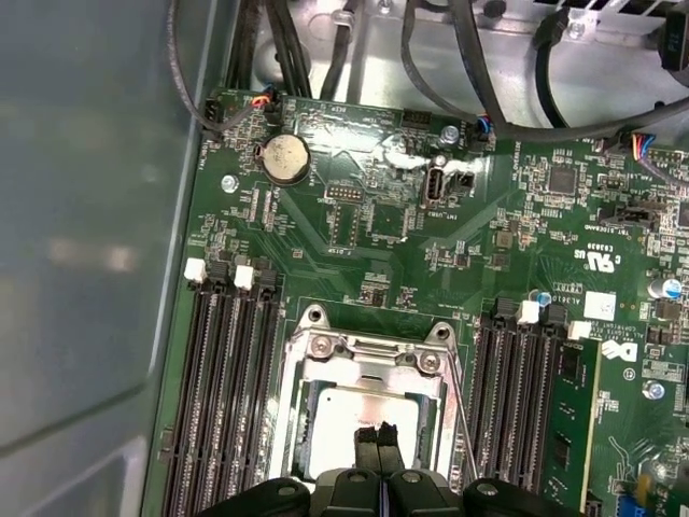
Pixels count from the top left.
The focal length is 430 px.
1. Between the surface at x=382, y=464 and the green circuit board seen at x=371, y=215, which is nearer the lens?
the surface at x=382, y=464
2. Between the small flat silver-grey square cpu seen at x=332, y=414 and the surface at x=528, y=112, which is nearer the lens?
the small flat silver-grey square cpu seen at x=332, y=414
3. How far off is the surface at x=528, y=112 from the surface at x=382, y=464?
17.2 cm
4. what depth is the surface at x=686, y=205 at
18.6 cm
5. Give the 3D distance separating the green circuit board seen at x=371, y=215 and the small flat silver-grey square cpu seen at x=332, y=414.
8.6 cm
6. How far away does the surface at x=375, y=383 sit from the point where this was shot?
17.8 cm
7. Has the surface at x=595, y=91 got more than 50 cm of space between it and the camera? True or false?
false
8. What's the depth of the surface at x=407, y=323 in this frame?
18.6 cm
